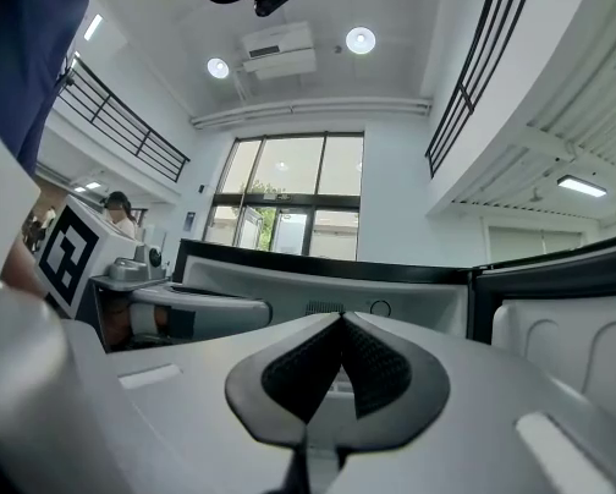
The picture puts the point at x=179, y=149 at a depth of 4.20 m.
The picture puts the point at x=177, y=163 at a depth of 4.30 m.
Comparing how far the point at x=292, y=177 and the point at x=364, y=203 are from the camera, the nearer is the point at x=364, y=203.
For the point at x=374, y=78 versus the point at x=291, y=142, the deeper object is the point at x=291, y=142.
The segment joining the point at x=364, y=203 and the point at x=374, y=78 has a length of 2.84 m.
As far as I can tell, the point at x=422, y=235 is 2.63 m from the camera.
The real-world distance between the point at x=292, y=177 and the point at x=291, y=142 is approximately 1.03 m.
